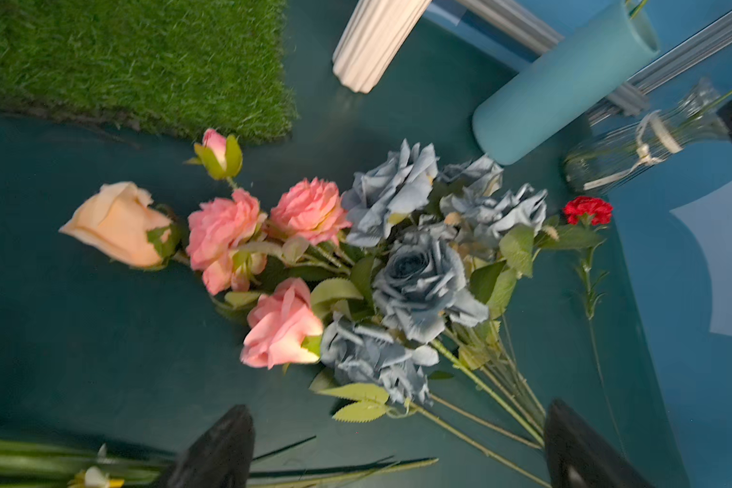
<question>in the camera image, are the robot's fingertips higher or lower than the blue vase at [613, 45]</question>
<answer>Lower.</answer>
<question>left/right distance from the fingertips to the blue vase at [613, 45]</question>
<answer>Right 8.6 inches.</answer>
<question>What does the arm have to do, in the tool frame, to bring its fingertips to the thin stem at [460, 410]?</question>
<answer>Right 2.5 inches, then down 8.8 inches, then forward 6.0 inches.</answer>
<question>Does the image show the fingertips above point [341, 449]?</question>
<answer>Yes.</answer>
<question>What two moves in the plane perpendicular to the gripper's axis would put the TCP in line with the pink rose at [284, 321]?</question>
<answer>Left 3.0 inches, then down 2.6 inches.</answer>
